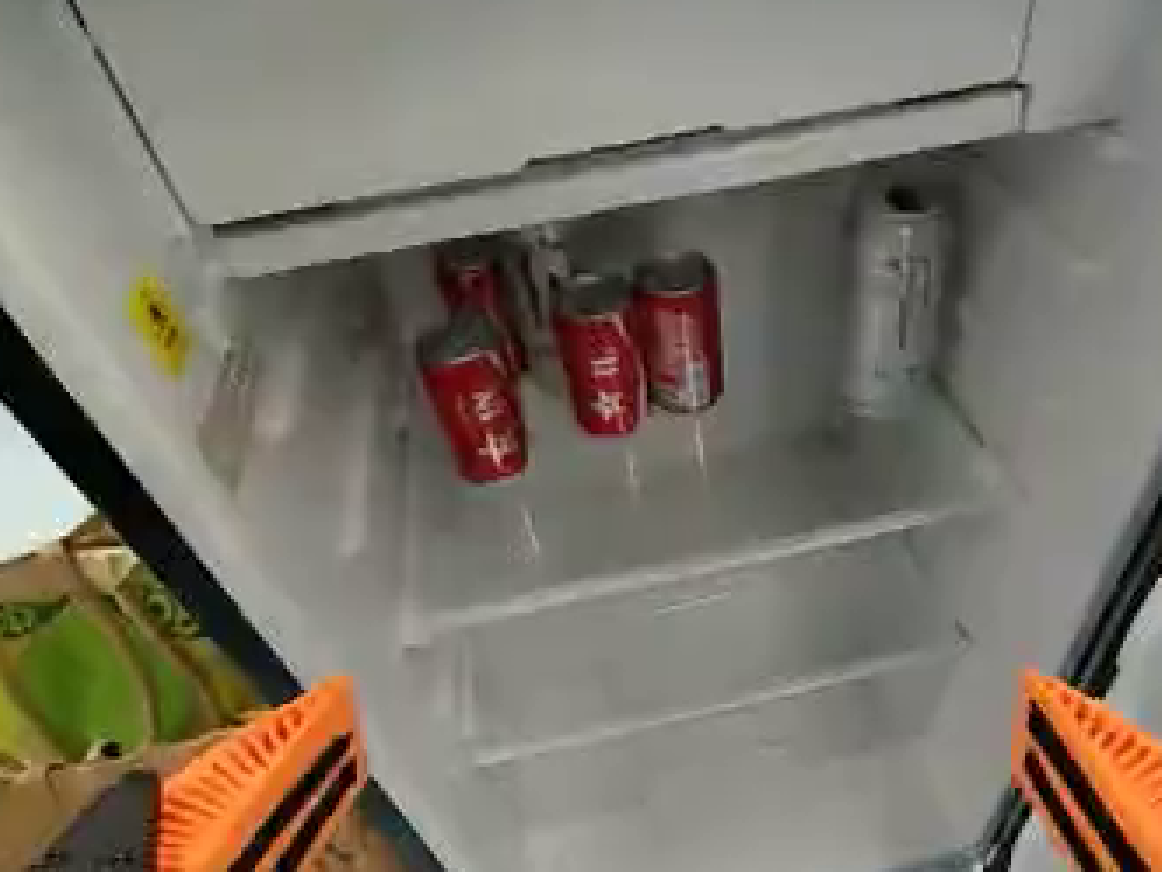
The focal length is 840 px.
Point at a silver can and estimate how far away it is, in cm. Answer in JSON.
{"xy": [897, 302], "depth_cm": 51.6}
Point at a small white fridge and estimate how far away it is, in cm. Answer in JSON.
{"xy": [579, 180], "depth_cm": 33.9}
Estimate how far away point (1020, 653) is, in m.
0.57
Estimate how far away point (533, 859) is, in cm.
74.5
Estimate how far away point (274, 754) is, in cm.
14.9
